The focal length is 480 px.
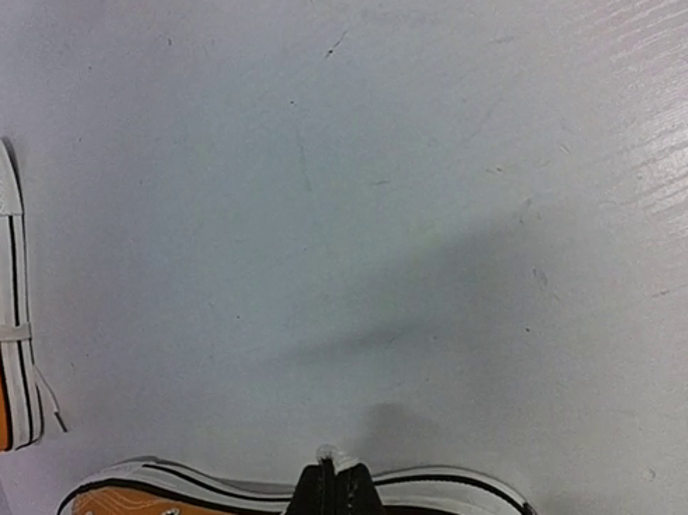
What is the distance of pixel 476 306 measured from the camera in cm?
12.5

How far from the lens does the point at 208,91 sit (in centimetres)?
17.6

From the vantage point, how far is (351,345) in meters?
0.148

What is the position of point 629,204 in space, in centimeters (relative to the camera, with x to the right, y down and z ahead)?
(7.0, -1.2, 10.2)

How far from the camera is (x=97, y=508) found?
6.80 inches

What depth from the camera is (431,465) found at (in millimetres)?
134

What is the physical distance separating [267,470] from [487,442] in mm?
89

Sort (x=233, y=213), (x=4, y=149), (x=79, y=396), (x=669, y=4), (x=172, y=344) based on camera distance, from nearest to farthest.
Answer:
(x=669, y=4) < (x=233, y=213) < (x=172, y=344) < (x=79, y=396) < (x=4, y=149)

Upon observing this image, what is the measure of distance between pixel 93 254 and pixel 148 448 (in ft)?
0.345

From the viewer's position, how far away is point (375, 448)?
5.71 inches

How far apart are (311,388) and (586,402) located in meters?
0.088

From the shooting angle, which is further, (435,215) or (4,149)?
(4,149)

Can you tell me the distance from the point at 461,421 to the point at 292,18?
142 millimetres

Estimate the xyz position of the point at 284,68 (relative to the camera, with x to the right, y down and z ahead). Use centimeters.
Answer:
(-2.1, -6.5, 15.5)

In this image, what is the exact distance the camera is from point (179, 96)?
0.187m

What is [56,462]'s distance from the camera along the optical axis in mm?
294

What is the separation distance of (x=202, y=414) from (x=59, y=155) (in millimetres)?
183

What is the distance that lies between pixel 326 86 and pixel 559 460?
5.22 inches

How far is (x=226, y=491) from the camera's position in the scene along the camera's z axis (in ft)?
0.557

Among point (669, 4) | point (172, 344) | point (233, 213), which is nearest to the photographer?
point (669, 4)

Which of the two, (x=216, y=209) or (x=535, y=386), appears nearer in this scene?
(x=535, y=386)

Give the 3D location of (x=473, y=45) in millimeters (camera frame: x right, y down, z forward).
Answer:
(36, -58, 120)

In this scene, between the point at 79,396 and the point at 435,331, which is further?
the point at 79,396
